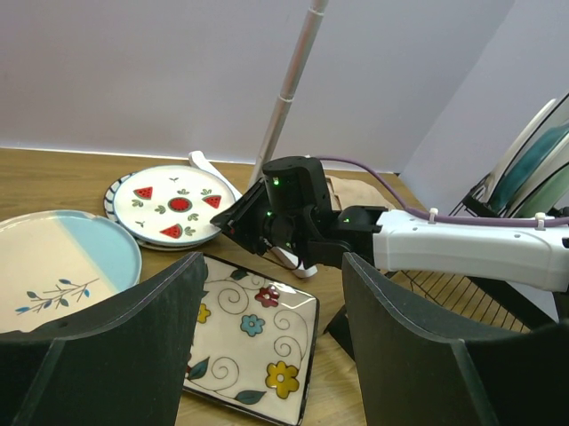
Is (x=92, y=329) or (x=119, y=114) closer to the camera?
(x=92, y=329)

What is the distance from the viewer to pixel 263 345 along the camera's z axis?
1.613ft

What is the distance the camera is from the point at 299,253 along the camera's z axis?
1.430ft

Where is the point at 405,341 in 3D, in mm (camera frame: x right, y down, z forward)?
(24, 25, 71)

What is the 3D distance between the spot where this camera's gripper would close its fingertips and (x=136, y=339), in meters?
0.073

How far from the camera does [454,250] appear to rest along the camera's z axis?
0.344 m

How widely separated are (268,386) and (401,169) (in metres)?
0.829

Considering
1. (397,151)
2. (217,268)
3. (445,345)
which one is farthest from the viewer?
(397,151)

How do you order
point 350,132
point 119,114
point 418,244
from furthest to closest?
point 350,132, point 119,114, point 418,244

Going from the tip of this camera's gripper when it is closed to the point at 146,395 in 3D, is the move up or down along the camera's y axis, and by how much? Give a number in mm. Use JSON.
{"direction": "down", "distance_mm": 27}

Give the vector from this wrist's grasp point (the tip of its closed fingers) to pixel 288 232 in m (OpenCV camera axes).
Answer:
(0.008, 0.001, 0.281)

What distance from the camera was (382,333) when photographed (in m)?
0.088

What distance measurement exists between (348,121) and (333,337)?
1.809ft

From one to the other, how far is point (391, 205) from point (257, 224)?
0.474 meters

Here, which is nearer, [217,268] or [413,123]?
[217,268]

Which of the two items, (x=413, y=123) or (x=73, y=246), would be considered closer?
(x=73, y=246)

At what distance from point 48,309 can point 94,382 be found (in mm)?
426

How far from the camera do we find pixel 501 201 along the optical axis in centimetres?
50.2

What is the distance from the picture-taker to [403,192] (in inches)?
39.85

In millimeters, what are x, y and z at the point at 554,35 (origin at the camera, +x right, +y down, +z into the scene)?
(579, -393, 747)

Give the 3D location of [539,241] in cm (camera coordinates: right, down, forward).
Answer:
(22.4, 2.2, 30.6)

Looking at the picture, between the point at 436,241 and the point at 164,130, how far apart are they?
578 millimetres

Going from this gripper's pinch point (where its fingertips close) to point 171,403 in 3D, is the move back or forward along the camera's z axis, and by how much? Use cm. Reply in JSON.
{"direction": "back", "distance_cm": 4.1}

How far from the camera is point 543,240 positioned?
0.999 feet

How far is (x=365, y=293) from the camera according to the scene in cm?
10.5

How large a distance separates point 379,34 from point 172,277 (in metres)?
0.779

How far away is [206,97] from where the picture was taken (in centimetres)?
69.5
